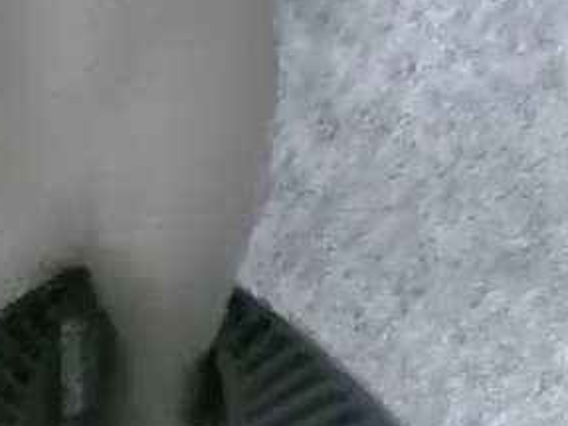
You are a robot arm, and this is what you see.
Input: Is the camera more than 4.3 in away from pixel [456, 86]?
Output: Yes.
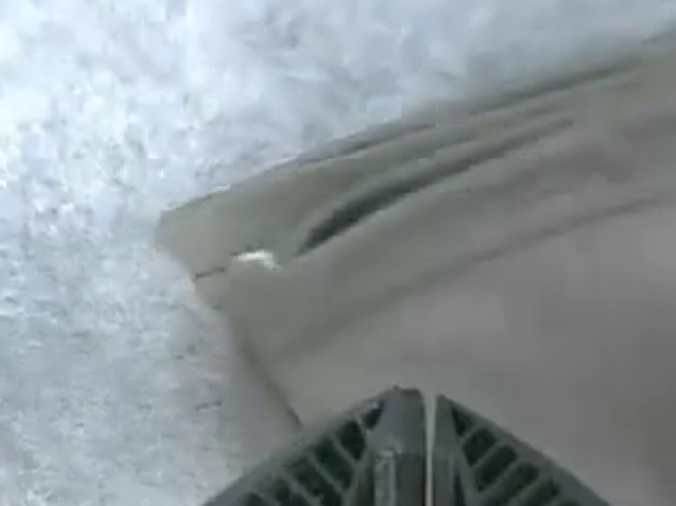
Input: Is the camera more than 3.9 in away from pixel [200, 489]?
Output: Yes.
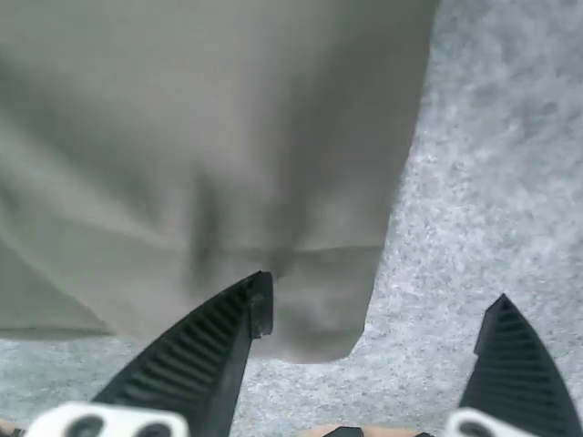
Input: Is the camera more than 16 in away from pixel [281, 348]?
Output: No.
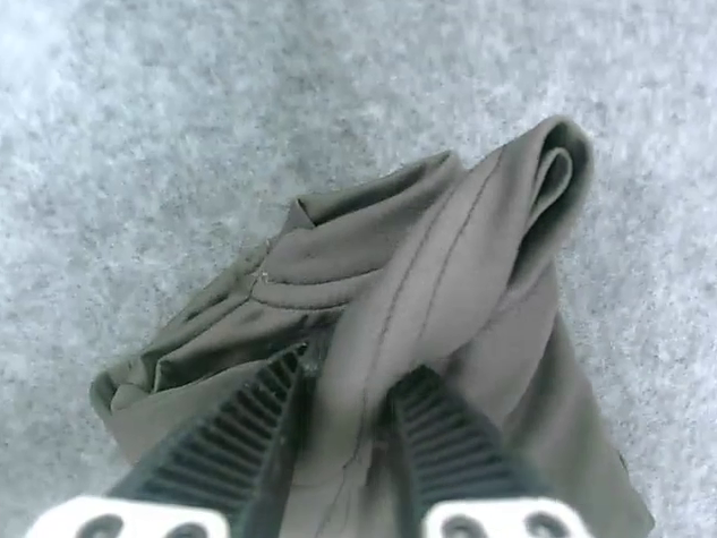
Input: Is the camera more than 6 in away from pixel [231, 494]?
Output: No.
